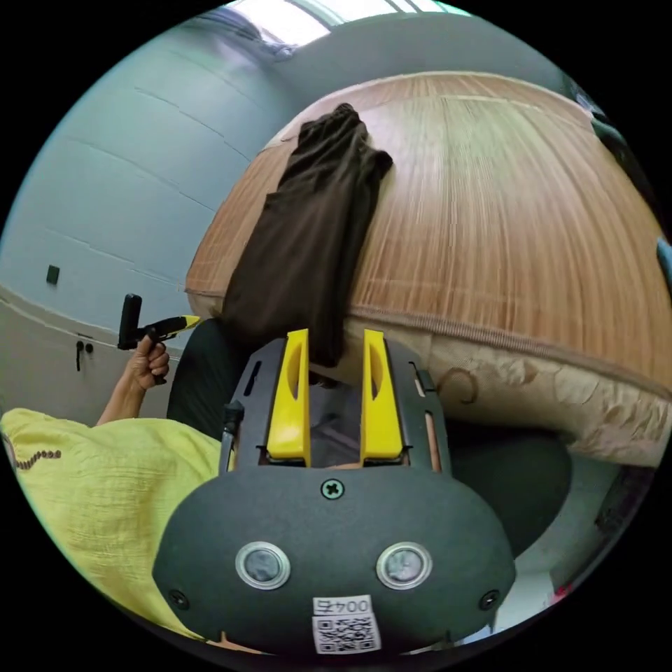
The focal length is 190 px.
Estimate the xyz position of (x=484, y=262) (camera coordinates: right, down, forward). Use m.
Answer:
(0.166, -0.089, 0.172)

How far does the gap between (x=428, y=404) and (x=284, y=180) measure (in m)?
0.561

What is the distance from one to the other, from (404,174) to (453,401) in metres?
0.352

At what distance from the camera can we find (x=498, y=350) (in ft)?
0.507

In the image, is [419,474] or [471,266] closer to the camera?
[419,474]

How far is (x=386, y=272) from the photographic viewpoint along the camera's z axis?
0.746 feet

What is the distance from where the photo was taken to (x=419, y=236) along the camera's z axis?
214 mm

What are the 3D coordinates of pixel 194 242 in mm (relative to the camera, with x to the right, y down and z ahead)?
(-970, -664, 1008)

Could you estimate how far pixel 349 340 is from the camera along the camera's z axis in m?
0.247

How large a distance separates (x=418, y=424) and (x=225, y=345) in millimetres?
468

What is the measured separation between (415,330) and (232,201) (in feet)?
2.709

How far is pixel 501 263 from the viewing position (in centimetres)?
16.2

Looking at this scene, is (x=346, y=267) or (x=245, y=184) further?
(x=245, y=184)

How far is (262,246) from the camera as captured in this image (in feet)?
1.089

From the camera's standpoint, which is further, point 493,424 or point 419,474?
point 493,424

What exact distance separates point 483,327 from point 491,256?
0.087 metres

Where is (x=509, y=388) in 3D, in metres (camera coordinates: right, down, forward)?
(0.176, 0.048, 0.148)

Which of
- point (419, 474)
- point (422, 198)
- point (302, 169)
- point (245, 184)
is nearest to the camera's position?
point (419, 474)

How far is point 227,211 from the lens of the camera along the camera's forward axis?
58.0 centimetres

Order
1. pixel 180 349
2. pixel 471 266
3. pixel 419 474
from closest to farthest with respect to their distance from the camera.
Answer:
pixel 419 474 → pixel 471 266 → pixel 180 349

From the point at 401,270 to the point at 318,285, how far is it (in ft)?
0.342

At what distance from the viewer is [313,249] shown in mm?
251

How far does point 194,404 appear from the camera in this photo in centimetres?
32.0
